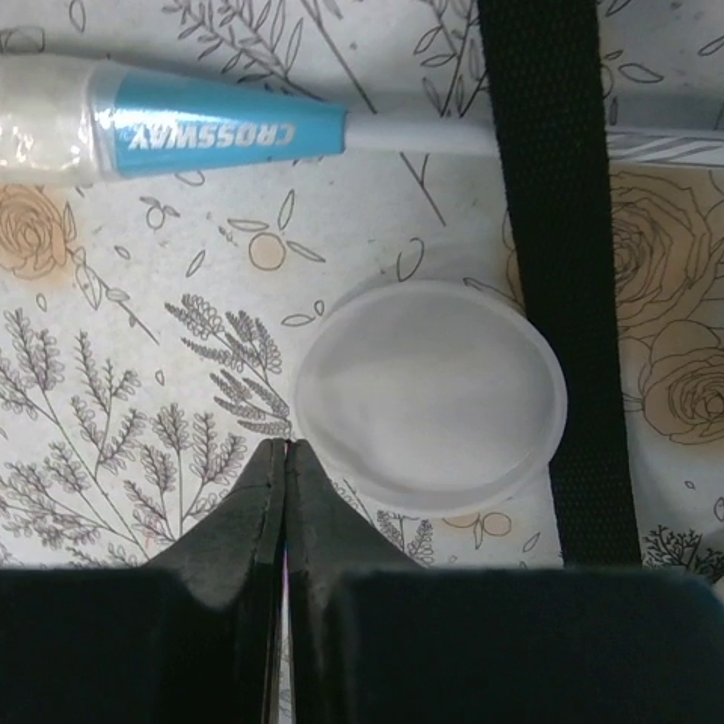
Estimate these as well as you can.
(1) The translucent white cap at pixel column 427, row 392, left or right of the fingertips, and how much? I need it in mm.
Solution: Looks like 35 mm right.
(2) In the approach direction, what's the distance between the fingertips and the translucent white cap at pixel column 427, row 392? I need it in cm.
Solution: Around 1.9 cm to go.
